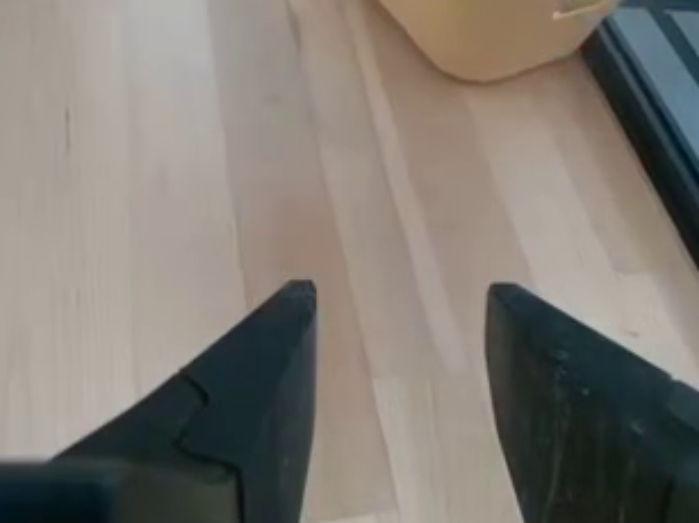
I wonder if the surface at [215, 399] is further away from the camera than the surface at [21, 401]. True or false? Answer: False.
I wonder if the surface at [622, 376] is further away from the camera than the surface at [23, 7]. True or false? Answer: False.
I wonder if the surface at [262, 71] is further away from the camera than the surface at [85, 246]. True or false? Answer: True.
